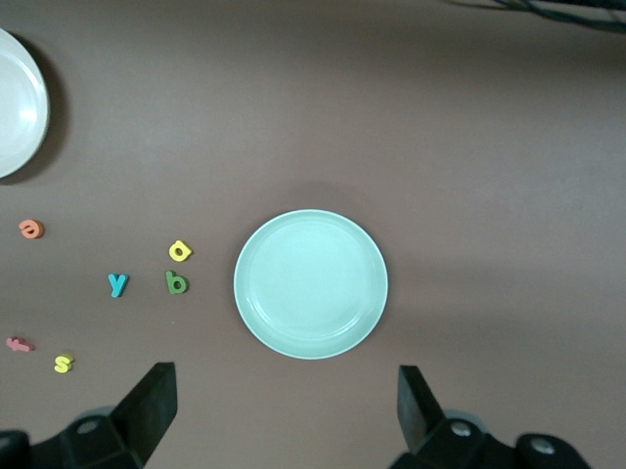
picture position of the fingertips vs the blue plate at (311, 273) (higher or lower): lower
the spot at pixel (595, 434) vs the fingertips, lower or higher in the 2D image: lower
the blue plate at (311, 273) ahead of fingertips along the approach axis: 0.34 metres
